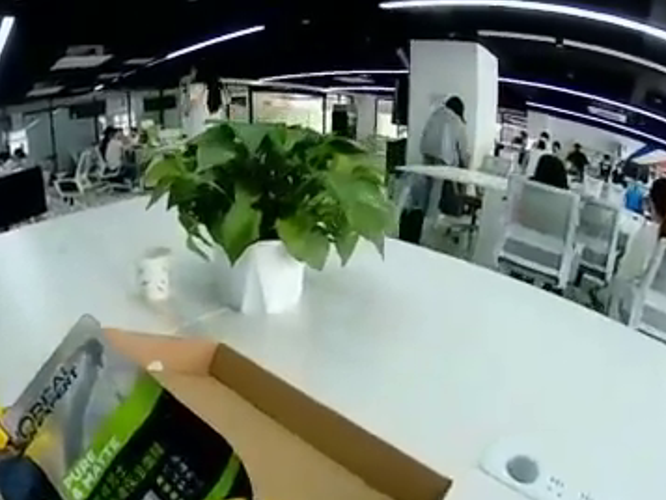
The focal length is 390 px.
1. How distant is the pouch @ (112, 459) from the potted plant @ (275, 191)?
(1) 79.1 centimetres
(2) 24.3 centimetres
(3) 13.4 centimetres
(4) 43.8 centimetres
4
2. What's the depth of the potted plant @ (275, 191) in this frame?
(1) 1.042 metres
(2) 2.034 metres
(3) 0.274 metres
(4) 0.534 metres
4
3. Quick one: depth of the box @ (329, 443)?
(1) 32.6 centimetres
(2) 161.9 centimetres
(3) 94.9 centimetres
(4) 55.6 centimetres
1
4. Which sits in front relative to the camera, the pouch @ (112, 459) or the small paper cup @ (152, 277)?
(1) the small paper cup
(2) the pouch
2
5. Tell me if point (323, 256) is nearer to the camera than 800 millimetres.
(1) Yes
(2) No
1
